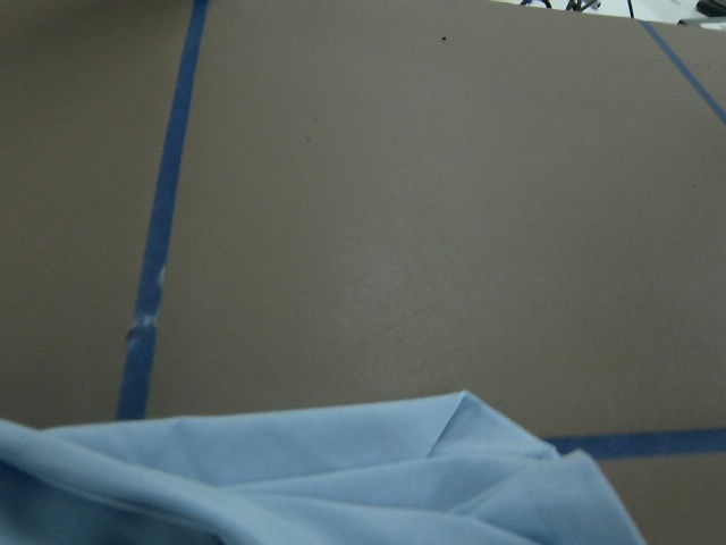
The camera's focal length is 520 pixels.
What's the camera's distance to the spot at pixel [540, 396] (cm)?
about 22 cm

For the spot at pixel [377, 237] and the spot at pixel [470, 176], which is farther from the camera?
the spot at pixel [470, 176]

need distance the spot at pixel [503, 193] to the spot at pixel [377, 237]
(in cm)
about 9 cm

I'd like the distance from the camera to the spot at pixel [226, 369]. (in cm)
about 21 cm

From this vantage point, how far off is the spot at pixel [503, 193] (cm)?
about 31 cm

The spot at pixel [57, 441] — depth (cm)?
about 18 cm

